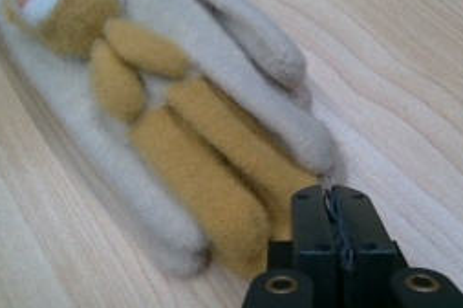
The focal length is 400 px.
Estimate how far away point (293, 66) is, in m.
0.15
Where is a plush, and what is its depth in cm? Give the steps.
Pixel: (165, 68)
Opposite edges: (81, 144), (265, 16)
Apparent size = √((265 - 81)² + (144 - 16)²) = 224 px
Physical size ≈ 8.6 cm
Depth = focal length × physical size / apparent size = 400 × 8.6 / 224 = 15.4 cm
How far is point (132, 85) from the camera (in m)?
0.14
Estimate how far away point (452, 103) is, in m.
0.18
